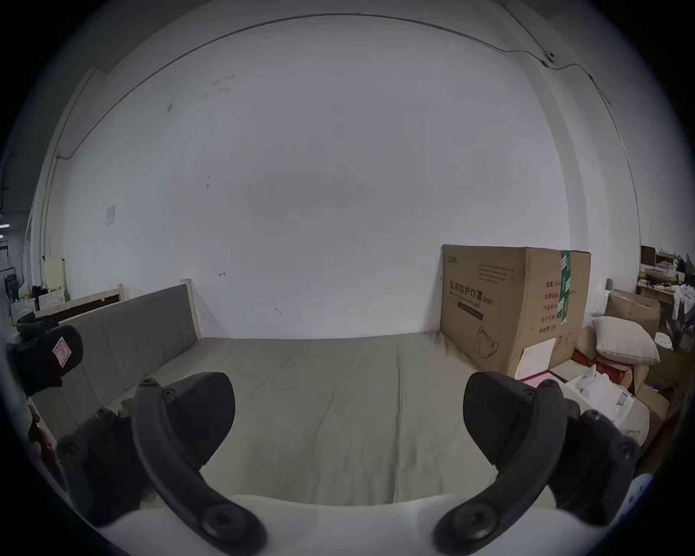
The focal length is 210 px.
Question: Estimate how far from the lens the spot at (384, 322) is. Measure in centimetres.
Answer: 111.5cm

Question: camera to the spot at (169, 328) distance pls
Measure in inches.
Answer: 31.9in

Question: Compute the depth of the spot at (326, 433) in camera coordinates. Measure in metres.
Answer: 0.453m

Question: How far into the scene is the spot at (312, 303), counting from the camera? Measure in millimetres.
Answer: 1090mm

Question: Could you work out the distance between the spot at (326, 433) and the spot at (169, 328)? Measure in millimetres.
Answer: 973mm

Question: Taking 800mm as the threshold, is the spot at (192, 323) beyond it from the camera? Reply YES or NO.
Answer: YES

